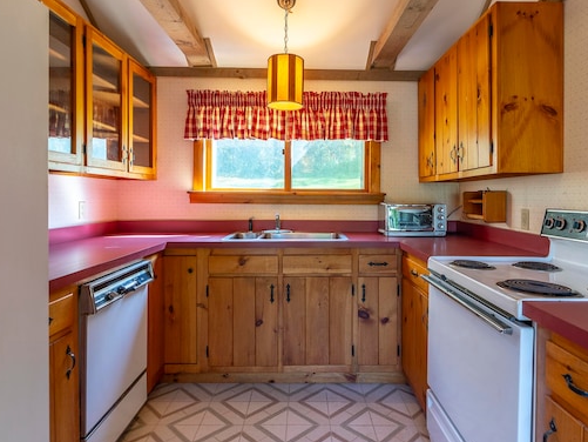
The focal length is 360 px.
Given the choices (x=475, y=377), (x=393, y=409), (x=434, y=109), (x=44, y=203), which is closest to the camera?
(x=44, y=203)

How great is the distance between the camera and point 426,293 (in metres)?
1.90

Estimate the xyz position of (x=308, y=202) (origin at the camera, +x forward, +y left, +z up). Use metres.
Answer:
(2.96, -0.12, 0.15)

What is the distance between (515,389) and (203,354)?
73.3 inches

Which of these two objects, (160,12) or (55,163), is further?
(160,12)

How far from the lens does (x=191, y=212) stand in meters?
2.98

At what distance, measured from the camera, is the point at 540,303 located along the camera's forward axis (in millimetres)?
1011

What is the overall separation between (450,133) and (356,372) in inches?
64.9

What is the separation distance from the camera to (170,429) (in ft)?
6.51

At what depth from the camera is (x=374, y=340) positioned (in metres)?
2.37

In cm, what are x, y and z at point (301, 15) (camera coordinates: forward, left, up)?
(251, -5, 144)

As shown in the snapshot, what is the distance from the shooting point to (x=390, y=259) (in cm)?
235

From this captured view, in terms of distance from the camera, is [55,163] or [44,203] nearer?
[44,203]

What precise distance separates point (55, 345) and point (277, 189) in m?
1.91

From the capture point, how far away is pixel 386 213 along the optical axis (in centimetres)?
264

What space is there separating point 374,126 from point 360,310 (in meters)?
1.42

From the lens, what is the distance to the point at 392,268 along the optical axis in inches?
92.5

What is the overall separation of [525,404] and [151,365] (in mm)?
1952

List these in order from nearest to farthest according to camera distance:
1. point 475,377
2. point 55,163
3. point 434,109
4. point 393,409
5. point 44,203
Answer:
point 44,203
point 475,377
point 55,163
point 393,409
point 434,109

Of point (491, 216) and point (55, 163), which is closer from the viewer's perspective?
point (55, 163)

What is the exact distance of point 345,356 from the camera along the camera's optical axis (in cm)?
237

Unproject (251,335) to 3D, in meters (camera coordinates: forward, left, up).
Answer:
(2.39, 0.27, -0.74)

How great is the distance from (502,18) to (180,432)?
263 cm
